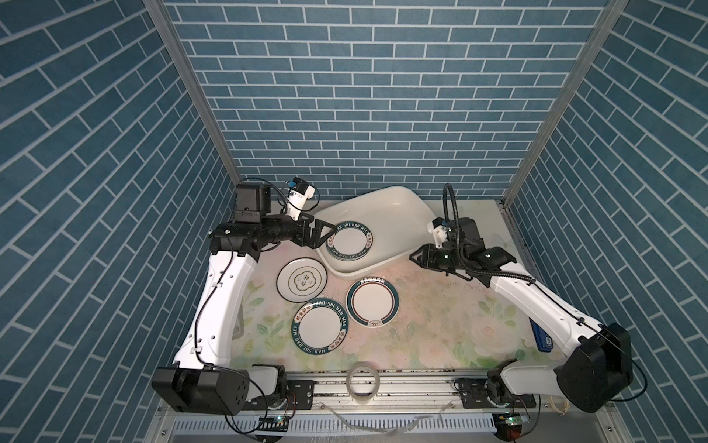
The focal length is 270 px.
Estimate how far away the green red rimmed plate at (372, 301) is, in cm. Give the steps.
Opposite edges: (344, 301), (399, 301)
Actual size ≈ 18.6 cm
Size in pixels = 399 - 344 = 55 px
Distance = focal length * actual size / size in pixels = 270 * 18.6 / 55 = 91.3 cm
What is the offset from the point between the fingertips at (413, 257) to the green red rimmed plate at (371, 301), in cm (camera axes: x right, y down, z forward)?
-12.2, 16.3, 11.3
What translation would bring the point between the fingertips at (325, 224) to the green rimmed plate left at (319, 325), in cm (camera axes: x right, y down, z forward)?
-4.2, 32.3, 16.2
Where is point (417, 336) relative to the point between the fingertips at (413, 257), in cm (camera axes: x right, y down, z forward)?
2.4, 25.6, 5.1
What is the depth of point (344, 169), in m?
1.141
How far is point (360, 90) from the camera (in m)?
0.891
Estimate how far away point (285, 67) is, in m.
0.838
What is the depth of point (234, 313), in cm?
44.8
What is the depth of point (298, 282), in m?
0.974
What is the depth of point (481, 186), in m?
1.216
